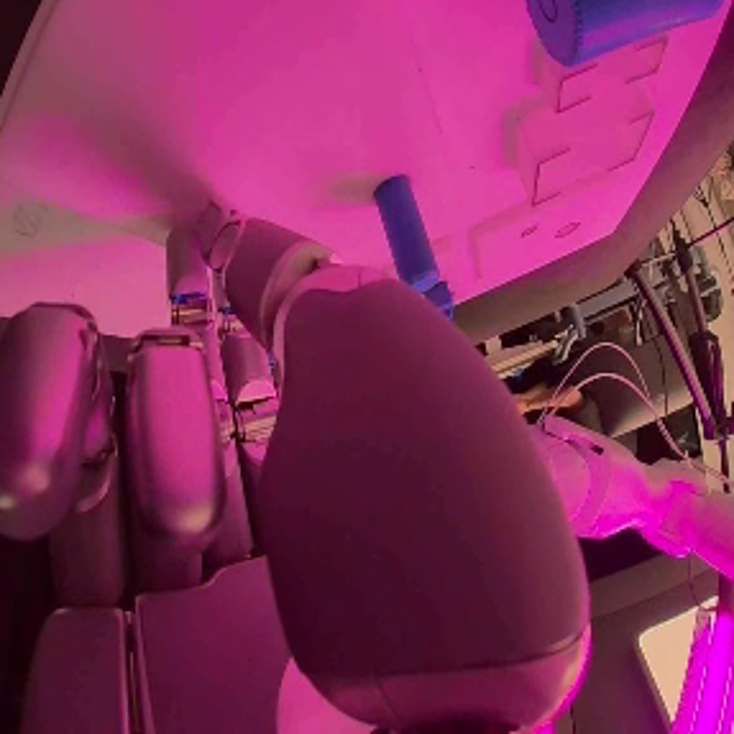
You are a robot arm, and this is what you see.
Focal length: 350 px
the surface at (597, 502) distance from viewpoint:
34.5 cm
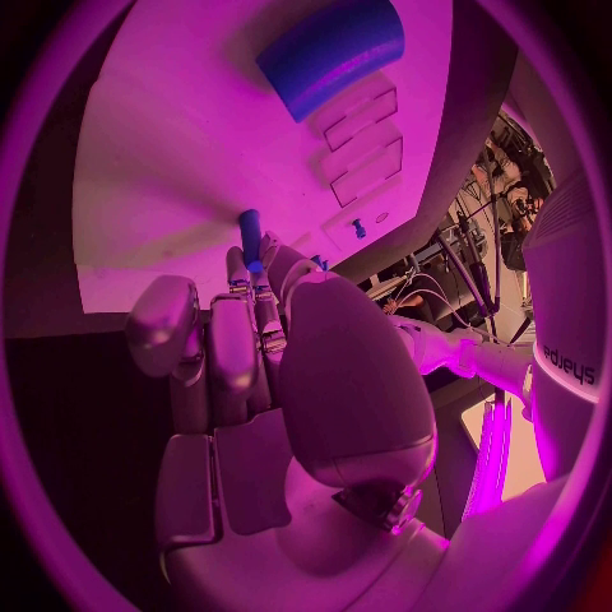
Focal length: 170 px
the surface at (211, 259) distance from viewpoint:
17.5 cm
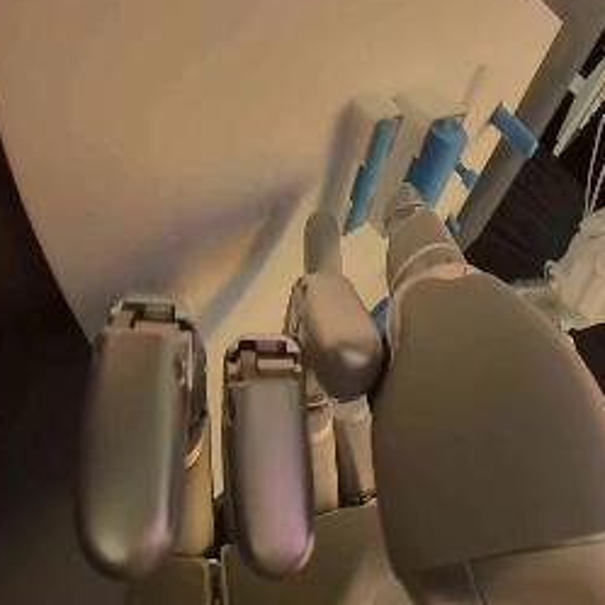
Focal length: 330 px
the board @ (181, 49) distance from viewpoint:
6.9 cm
